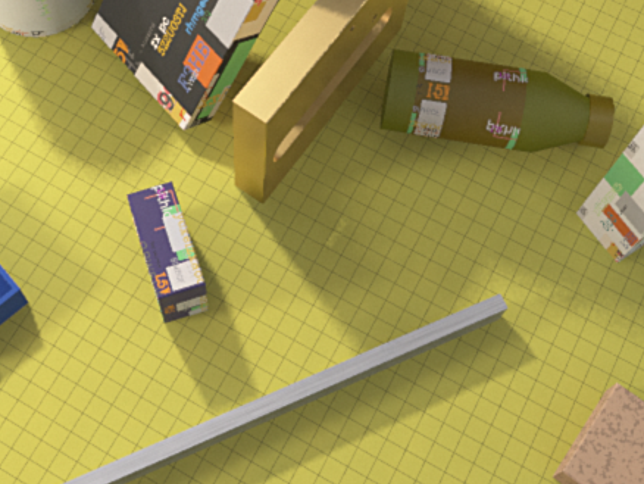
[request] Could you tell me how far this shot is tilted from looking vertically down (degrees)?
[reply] roughly 20 deg
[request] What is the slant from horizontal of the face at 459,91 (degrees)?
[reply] roughly 18 deg
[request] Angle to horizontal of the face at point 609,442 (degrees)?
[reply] roughly 0 deg
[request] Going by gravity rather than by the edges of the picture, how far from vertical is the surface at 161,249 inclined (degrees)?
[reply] roughly 90 deg
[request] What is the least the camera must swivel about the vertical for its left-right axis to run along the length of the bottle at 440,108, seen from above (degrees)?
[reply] roughly 8 deg
